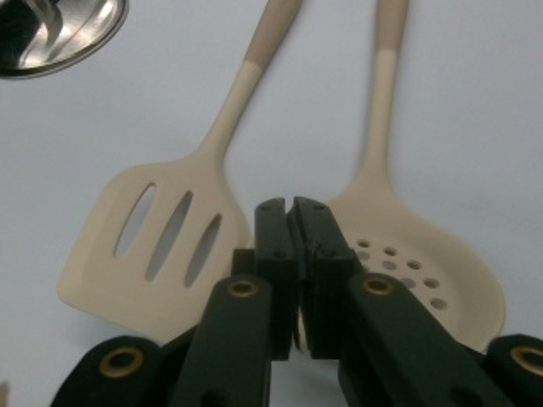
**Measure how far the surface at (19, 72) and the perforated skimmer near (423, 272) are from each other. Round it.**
13 in.

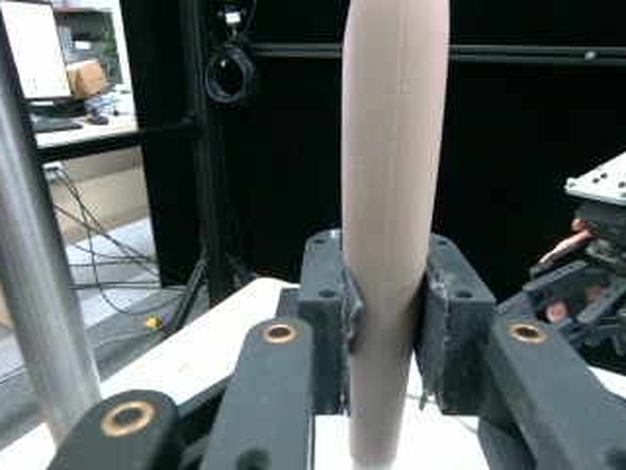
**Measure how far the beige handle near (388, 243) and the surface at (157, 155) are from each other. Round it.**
59 in.

